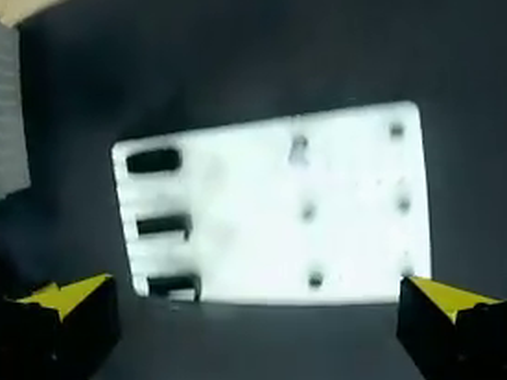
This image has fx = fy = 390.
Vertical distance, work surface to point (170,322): 0 centimetres
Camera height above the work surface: 33 centimetres
